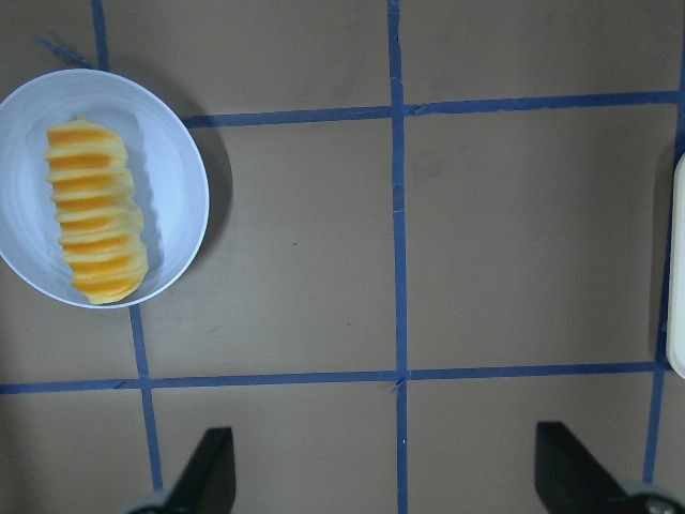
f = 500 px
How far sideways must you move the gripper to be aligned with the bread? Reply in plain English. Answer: About 209mm left, I think.
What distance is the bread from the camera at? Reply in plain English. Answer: 398mm.
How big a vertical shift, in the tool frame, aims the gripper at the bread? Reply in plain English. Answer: Estimate: 66mm up.
